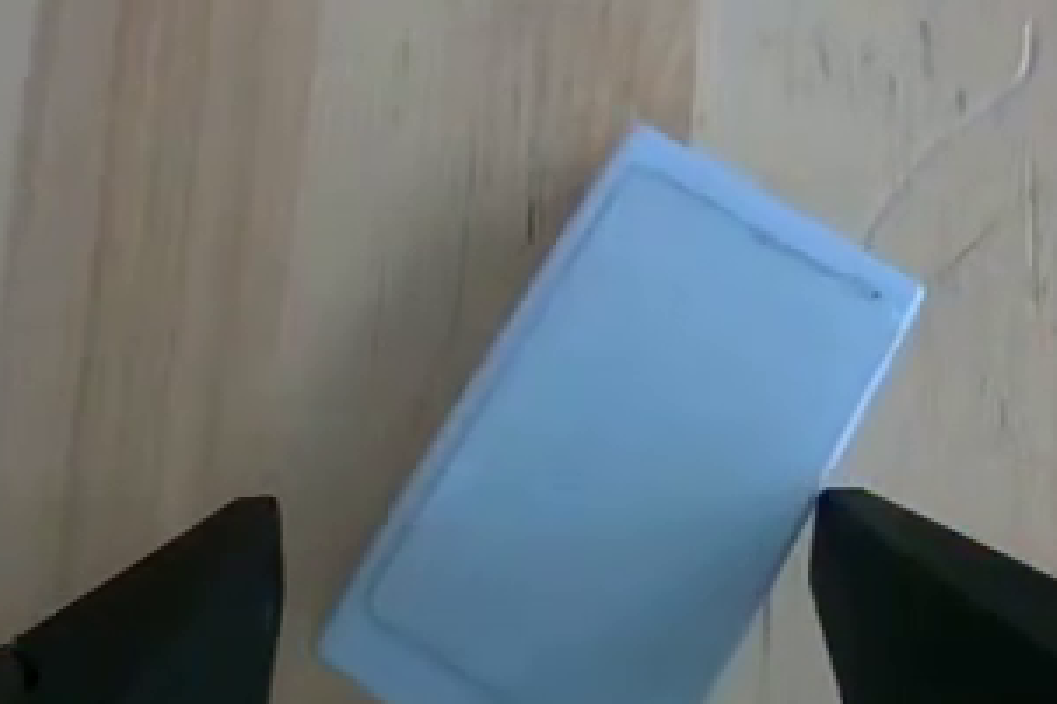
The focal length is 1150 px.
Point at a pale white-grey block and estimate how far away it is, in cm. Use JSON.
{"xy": [631, 481], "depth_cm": 10.9}
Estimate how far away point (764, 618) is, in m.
0.12
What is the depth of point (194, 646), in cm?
8.1
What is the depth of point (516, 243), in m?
0.13
